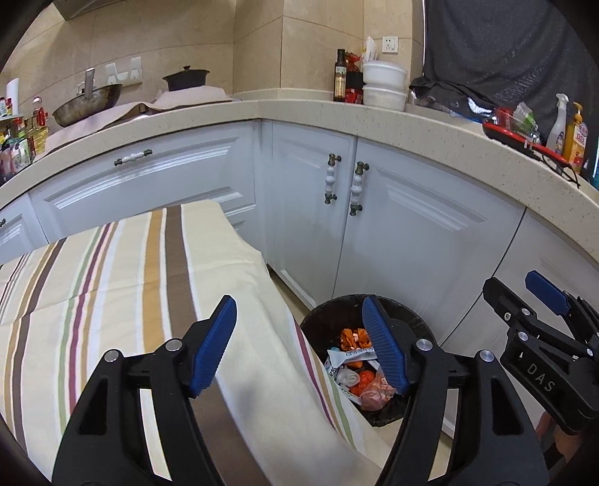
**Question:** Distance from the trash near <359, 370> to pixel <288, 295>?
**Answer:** 60.8 cm.

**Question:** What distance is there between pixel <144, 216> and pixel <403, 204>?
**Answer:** 49.3 cm.

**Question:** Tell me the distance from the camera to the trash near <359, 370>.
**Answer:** 41.3 cm.

